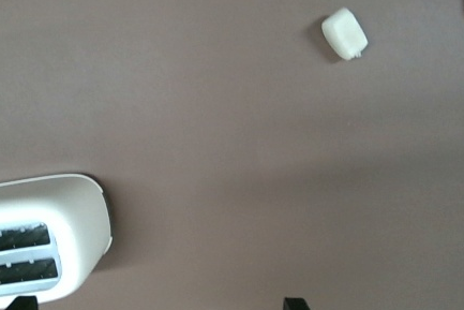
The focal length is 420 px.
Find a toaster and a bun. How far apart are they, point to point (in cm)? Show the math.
Toaster: pixel (6, 241), depth ≈ 51.6 cm
Bun: pixel (344, 34), depth ≈ 55.9 cm
Difference across the image ≈ 51.5 cm
Depth difference = 55.9 − 51.6 = 4.3 cm
Total distance = √(difference across the image² + depth difference²) = √(51.5² + 4.3²) = 51.7 cm
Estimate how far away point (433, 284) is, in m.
0.634
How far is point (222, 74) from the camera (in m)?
0.598
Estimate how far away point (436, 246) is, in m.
0.625
